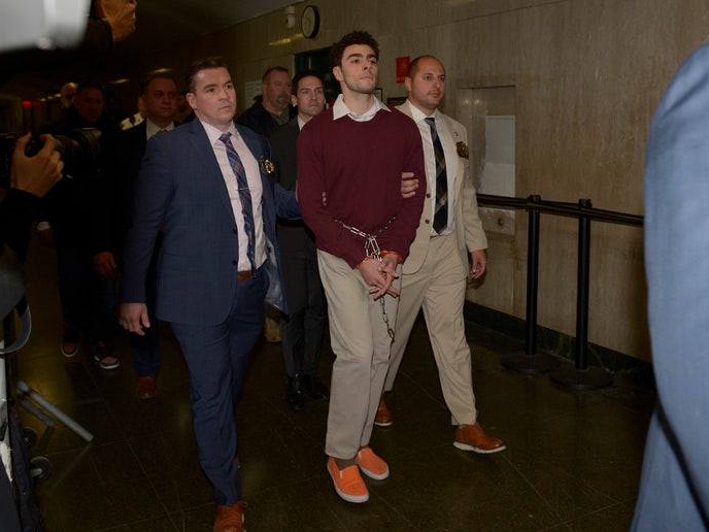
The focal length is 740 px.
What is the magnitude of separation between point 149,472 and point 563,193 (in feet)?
10.7

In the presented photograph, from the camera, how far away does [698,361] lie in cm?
93

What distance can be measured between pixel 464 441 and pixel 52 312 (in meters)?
4.54

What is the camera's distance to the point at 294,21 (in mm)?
8948

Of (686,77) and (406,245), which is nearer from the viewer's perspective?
(686,77)

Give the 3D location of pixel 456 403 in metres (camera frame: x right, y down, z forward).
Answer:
(0.50, 0.68, 3.66)

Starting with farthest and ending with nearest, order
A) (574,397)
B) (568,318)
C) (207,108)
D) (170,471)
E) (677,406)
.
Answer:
(568,318) → (574,397) → (170,471) → (207,108) → (677,406)

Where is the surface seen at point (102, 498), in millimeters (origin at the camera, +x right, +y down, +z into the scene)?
(-1102, 1017, 3262)

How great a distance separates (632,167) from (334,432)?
102 inches

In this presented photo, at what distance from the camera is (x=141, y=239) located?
9.36ft

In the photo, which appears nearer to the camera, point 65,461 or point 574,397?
point 65,461

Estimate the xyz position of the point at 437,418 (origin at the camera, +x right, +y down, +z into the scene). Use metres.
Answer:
(0.46, 0.84, 4.09)

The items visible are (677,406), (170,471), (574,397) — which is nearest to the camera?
(677,406)

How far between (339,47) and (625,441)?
2.40 m

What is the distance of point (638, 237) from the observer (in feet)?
14.9

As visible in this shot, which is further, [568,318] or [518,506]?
[568,318]

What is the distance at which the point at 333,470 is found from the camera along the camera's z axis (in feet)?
10.8

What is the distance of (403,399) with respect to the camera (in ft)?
14.4

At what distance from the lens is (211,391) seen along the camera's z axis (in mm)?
2856

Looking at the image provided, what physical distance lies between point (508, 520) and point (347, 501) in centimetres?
68

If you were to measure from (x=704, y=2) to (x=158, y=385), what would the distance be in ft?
12.8

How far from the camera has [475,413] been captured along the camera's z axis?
369 cm

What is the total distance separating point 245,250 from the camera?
2991 millimetres
